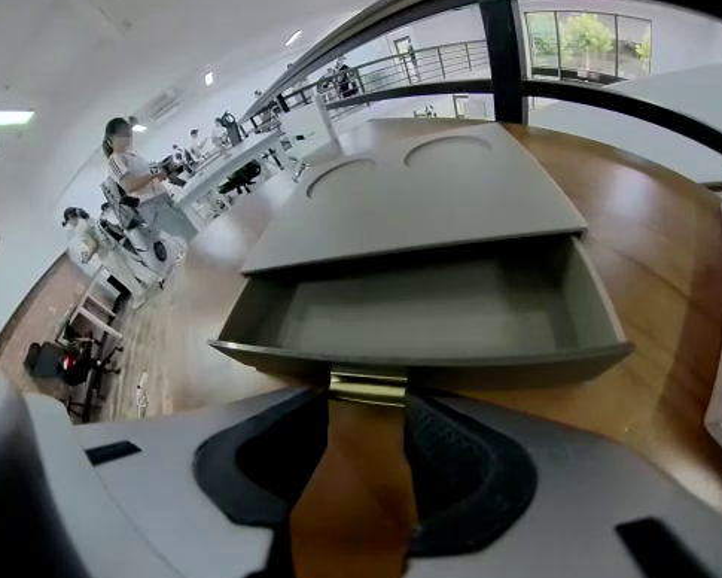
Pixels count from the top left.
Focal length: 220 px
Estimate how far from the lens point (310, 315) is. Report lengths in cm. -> 18.2
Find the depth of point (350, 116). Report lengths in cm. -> 417.9
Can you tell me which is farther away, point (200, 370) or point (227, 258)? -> point (227, 258)
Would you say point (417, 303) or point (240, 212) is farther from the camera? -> point (240, 212)
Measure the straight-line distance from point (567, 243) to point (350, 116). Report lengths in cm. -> 556.6
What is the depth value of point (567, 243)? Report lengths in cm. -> 9.6
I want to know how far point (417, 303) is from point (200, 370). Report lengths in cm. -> 23.3
